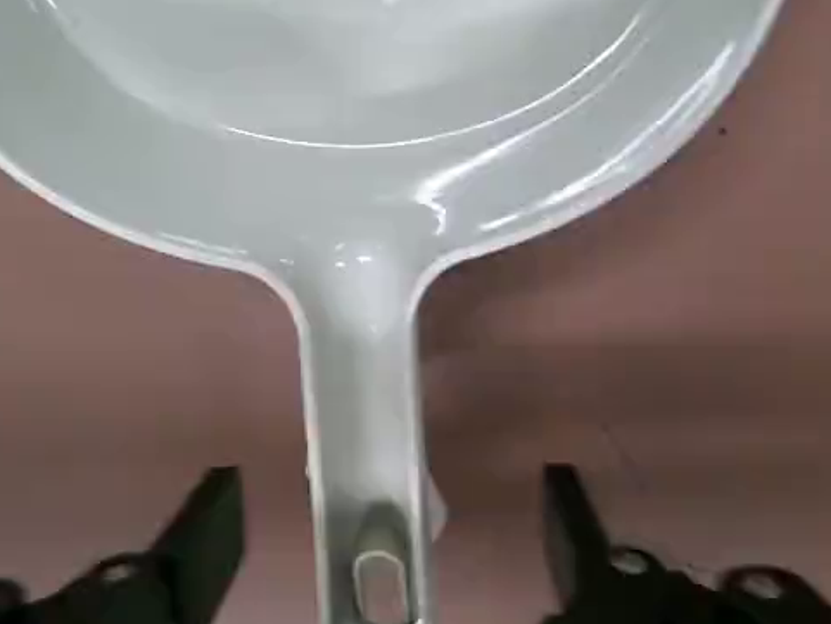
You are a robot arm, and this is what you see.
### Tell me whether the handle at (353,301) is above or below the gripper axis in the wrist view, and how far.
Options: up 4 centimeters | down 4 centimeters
up 4 centimeters

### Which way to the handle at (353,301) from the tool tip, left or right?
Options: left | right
left

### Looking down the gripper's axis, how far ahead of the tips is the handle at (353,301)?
1 centimeter

